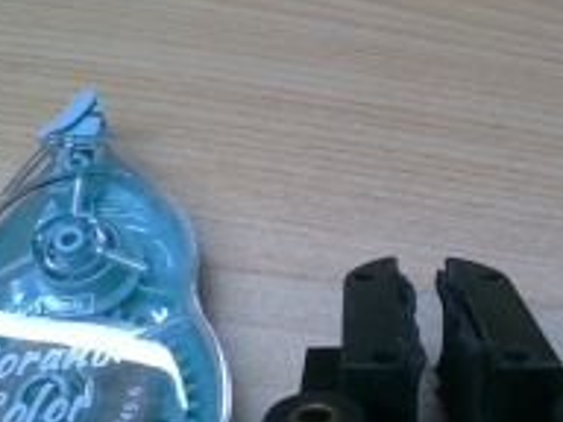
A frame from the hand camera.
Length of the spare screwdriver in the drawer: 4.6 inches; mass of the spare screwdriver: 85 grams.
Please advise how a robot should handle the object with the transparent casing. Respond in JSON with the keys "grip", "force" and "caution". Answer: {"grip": "close the jaws on opposite sides of the casing", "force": "gentle", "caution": "avoid pressing on the tip or cracking the plastic"}
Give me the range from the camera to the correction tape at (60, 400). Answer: roughly 9.7cm
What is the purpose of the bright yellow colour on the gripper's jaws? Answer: The gripper's jaws are black rather than bright yellow.
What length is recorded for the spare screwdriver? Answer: The recorded length of the spare screwdriver is 4.6 inches.
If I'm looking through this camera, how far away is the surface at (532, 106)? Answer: roughly 14.8cm
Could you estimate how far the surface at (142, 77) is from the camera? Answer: roughly 16.5cm
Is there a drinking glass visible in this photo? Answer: No, there is not.
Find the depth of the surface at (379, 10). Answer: roughly 17.4cm
